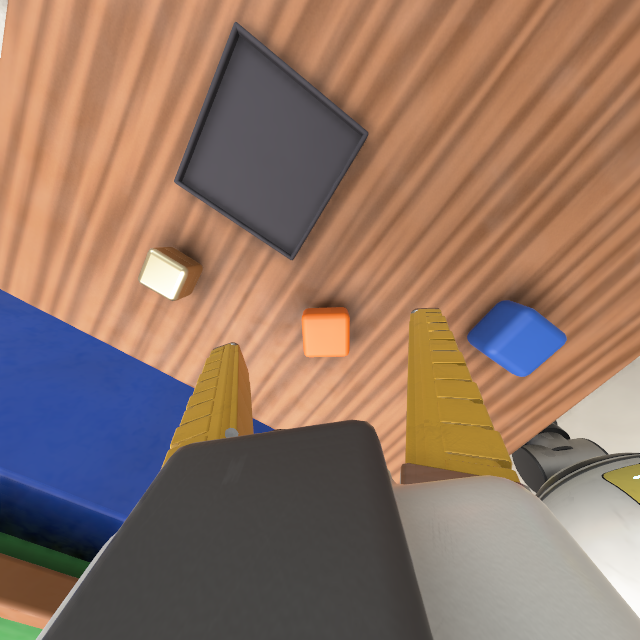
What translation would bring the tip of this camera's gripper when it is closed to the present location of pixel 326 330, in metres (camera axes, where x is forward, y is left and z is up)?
(0.066, -0.003, 0.006)

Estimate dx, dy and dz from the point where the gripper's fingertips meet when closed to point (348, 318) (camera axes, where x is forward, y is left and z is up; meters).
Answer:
(0.064, -0.025, 0.018)

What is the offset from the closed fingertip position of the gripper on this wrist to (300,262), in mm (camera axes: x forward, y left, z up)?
(73, 24, 78)

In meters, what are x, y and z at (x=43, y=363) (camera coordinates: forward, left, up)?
(0.680, 0.821, -0.129)

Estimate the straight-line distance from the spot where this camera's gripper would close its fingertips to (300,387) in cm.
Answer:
14.7

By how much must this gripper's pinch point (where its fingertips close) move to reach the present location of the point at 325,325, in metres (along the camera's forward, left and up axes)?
(0.064, -0.002, 0.011)

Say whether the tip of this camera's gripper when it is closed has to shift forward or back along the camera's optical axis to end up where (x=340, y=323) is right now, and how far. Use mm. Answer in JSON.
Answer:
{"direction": "forward", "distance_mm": 63}

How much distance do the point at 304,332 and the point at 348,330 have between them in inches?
1.79

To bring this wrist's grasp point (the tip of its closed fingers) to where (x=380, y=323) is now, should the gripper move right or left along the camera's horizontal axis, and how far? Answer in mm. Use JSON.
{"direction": "right", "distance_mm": 66}

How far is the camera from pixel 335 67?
0.617 ft

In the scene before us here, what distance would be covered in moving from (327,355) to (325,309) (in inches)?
1.94

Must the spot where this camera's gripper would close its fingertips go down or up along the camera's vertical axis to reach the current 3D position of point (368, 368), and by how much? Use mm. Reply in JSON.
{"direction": "down", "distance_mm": 43}

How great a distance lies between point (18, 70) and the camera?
192 mm

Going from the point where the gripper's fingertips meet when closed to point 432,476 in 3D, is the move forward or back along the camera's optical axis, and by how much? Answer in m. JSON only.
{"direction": "back", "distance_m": 0.117}

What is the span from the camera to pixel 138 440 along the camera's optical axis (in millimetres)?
660

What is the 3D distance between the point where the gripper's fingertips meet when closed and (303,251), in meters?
0.114

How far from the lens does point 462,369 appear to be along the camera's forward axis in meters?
0.086

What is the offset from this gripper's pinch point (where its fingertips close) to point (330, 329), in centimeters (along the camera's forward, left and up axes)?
(6.6, -0.7, 0.7)

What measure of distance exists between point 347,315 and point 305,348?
5.7 cm

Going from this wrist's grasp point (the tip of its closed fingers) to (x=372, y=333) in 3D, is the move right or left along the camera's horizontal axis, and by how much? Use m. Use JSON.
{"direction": "right", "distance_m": 0.058}
